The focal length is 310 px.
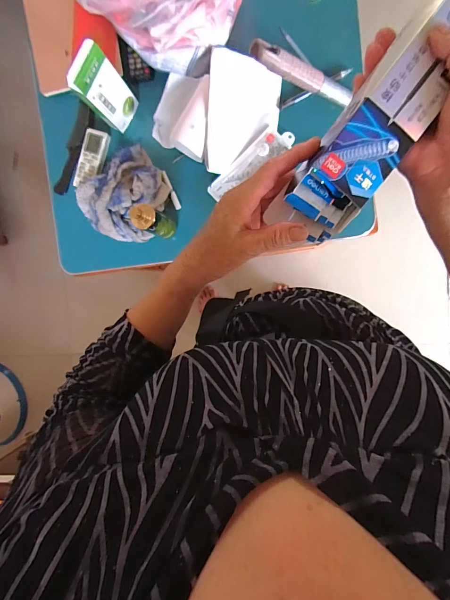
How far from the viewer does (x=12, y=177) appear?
1441mm

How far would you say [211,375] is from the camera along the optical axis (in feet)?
0.797

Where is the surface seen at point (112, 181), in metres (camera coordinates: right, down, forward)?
(-0.222, -0.233, 0.615)

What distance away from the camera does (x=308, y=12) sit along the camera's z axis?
595 mm

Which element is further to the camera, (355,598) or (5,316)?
(5,316)

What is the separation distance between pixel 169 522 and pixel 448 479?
0.140m

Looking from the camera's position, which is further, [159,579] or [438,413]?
[438,413]

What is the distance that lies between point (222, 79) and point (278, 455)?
24.94 inches

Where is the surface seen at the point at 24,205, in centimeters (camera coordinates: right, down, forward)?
(-103.1, -48.3, 160.8)

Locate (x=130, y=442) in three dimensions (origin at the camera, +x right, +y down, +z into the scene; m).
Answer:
(-0.061, 0.092, 0.203)

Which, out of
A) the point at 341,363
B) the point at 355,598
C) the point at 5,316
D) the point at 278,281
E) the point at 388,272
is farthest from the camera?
the point at 5,316

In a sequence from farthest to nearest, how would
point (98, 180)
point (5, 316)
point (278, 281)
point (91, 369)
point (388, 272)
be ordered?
point (5, 316) > point (278, 281) > point (388, 272) > point (98, 180) > point (91, 369)

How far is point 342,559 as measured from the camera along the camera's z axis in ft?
0.450

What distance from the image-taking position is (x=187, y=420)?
0.698 feet

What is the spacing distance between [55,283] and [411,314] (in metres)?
1.799

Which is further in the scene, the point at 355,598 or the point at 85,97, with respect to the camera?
the point at 85,97

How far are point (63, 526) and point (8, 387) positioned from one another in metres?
1.546

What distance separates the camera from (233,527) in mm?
157

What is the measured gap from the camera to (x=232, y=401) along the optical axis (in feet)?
0.729

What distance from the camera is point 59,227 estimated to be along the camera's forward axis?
2.297ft

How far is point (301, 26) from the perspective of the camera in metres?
0.600

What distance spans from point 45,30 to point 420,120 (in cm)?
74.9

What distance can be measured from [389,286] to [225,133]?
0.848 m
